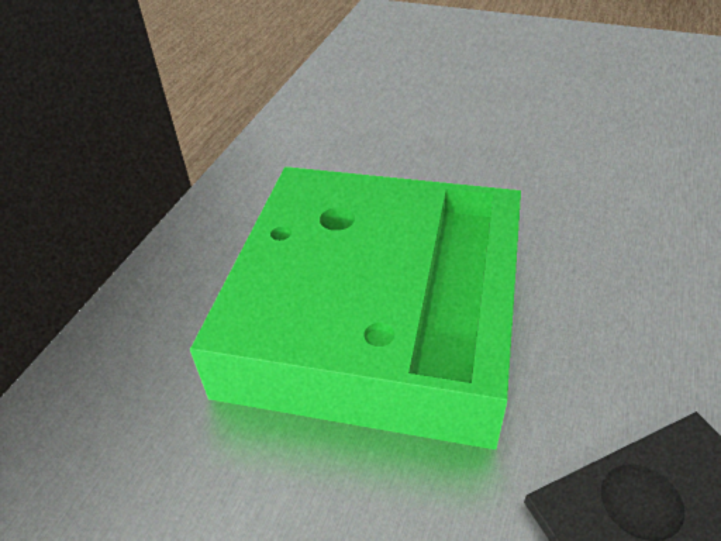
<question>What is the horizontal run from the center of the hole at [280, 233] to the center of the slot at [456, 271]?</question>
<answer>4.1 inches.</answer>
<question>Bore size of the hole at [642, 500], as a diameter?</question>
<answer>1.4 inches.</answer>
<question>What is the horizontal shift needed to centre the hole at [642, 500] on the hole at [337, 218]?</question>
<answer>8.4 inches.</answer>
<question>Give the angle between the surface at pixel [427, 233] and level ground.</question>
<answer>1 degree.</answer>
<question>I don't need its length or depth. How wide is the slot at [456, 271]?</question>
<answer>1.2 inches.</answer>
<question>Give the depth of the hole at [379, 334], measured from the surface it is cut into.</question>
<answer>0.2 inches.</answer>
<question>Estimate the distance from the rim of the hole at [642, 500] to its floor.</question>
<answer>0.2 inches.</answer>
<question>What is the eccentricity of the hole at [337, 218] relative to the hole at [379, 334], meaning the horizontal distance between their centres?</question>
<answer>3.7 inches.</answer>
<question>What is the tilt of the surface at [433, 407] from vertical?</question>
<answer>0 degrees.</answer>
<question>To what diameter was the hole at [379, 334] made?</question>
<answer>0.6 inches.</answer>
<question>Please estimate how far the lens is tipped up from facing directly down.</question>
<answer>45 degrees.</answer>
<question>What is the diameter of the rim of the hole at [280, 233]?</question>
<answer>0.5 inches.</answer>
